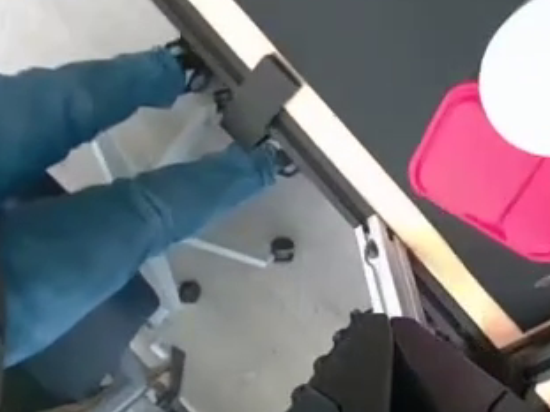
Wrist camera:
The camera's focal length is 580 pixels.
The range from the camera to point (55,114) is 82.6 centimetres.
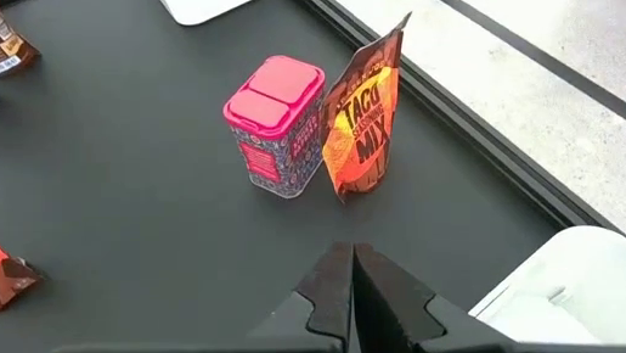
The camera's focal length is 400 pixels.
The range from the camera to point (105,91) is 40.1 centimetres.
